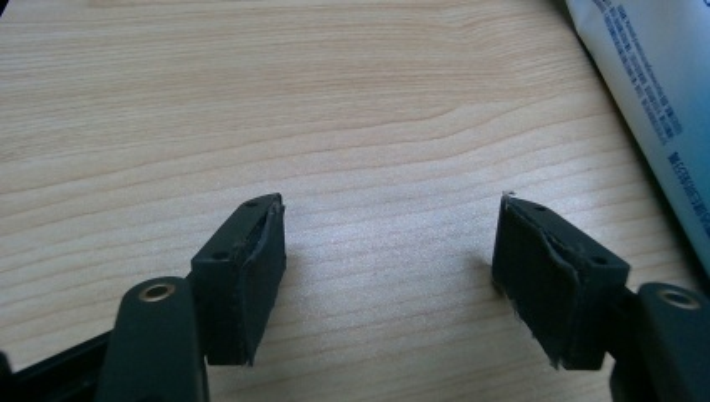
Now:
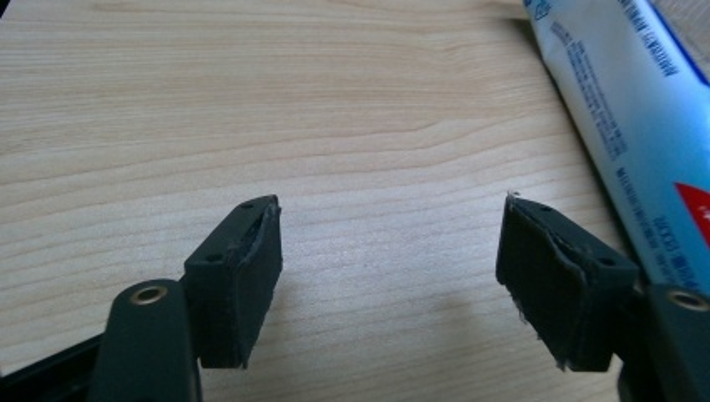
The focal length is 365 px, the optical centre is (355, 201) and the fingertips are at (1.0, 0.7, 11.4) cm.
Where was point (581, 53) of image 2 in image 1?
[621, 19]
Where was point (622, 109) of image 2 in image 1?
[674, 83]
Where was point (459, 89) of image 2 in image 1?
[480, 69]
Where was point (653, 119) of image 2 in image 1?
out of view
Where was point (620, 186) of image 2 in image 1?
[673, 174]
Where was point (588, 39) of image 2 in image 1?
[630, 3]
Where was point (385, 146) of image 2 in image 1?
[397, 137]
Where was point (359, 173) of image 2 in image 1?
[367, 169]
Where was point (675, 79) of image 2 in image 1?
out of view
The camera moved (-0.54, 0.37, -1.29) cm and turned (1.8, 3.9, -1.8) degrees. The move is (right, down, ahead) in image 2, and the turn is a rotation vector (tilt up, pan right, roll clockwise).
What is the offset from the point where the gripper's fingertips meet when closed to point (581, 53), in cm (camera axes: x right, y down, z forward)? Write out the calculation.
Same point in image 1: (621, 19)
Lens distortion: small
Corrected for the turn = (621, 19) rotated by (-1.8, -3.9, 1.8) degrees = (586, 48)
Shift in x = 586 − 581 = 5 px, too small to triangulate
Depth by eye ≈ 15.8 cm
Right of the camera = (x − centre x) × depth ÷ focal length = (581 − 355) × 15.8 ÷ 365 = 9.8 cm
Down from the camera = (y − centre y) × depth ÷ focal length = (53 − 201) × 15.8 ÷ 365 = -6.4 cm
Offset = (right, down, depth) − fingertips = (9.8, -6.4, 15.8) − (1.0, 0.7, 11.4) = (8.8, -7.1, 4.4) cm
Between the fingers? no
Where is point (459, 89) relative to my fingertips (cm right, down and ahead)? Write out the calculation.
Same point in image 1: (480, 69)
Lens distortion: small
Corrected for the turn = (480, 69) rotated by (-1.8, -3.9, 1.8) degrees = (455, 88)
Shift in x = 455 − 459 = -4 px, too small to triangulate
Depth by eye ≈ 16.8 cm
Right of the camera = (x − centre x) × depth ÷ focal length = (459 − 355) × 16.8 ÷ 365 = 4.8 cm
Down from the camera = (y − centre y) × depth ÷ focal length = (89 − 201) × 16.8 ÷ 365 = -5.2 cm
Offset = (right, down, depth) − fingertips = (4.8, -5.2, 16.8) − (1.0, 0.7, 11.4) = (3.8, -5.9, 5.4) cm
Between the fingers? no
